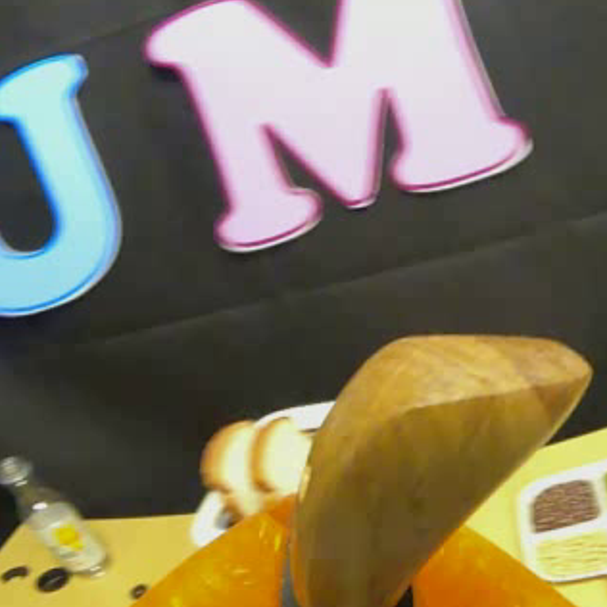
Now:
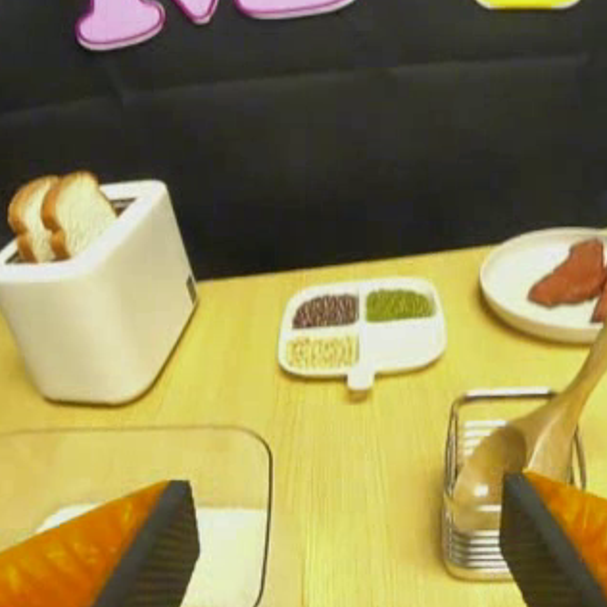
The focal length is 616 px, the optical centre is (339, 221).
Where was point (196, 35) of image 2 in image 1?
[355, 220]
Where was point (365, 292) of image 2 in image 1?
[598, 476]
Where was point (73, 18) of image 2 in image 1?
[212, 217]
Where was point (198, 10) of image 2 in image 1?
[355, 194]
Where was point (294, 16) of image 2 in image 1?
[462, 184]
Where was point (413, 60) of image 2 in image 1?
[596, 208]
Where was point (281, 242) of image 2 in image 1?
hidden
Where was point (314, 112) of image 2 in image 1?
[506, 282]
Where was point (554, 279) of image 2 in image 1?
out of view
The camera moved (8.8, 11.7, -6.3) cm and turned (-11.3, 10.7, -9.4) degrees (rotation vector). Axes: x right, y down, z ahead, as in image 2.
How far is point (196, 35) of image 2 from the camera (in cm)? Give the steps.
In image 1: (355, 220)
Lens distortion: too large to triangulate
Depth: about 70.9 cm
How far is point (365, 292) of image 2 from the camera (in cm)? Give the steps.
In image 1: (598, 476)
Lens distortion: too large to triangulate
Depth: about 65.8 cm
